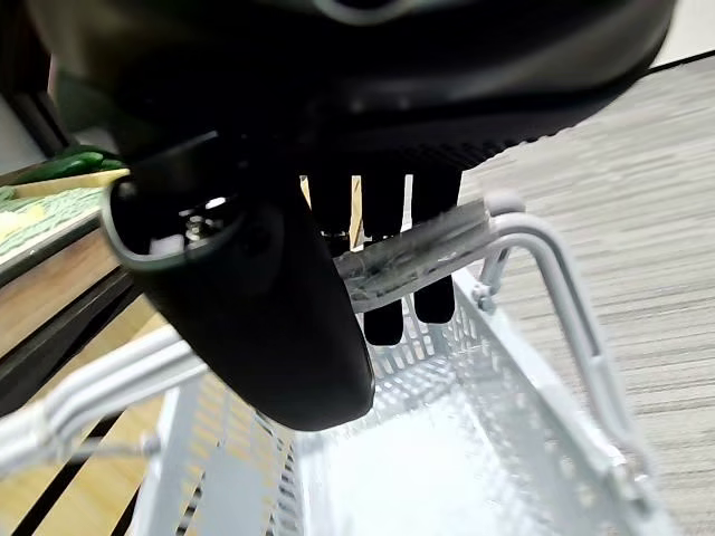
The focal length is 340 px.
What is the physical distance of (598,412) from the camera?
0.173 m

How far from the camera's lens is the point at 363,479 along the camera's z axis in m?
0.340

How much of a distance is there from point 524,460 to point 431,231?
23.8 cm

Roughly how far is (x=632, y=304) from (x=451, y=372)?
0.735m

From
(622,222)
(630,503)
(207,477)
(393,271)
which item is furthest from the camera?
(622,222)

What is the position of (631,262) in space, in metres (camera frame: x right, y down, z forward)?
(0.778, -0.043, 0.951)

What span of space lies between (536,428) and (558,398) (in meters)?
0.039

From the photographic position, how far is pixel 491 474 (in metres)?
0.283

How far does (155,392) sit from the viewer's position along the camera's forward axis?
0.130 meters

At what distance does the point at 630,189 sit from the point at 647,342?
0.822 metres

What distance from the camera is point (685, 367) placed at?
0.653 m

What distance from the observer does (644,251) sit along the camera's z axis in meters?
0.972

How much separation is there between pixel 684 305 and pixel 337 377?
102.8 centimetres

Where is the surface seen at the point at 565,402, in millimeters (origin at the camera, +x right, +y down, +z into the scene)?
(116, 69, 187)

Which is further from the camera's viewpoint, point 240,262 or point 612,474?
point 612,474

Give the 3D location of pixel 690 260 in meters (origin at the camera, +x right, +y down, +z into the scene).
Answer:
(0.876, -0.046, 0.875)

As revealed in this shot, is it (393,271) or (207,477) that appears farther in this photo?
(207,477)

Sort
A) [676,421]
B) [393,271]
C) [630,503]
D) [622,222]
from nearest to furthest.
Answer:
1. [393,271]
2. [630,503]
3. [676,421]
4. [622,222]

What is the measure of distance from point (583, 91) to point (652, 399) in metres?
0.823

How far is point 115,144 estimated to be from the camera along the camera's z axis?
0.054 metres

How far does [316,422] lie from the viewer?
92 mm

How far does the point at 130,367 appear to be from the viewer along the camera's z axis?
5.00 inches

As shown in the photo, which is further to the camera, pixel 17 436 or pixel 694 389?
pixel 694 389
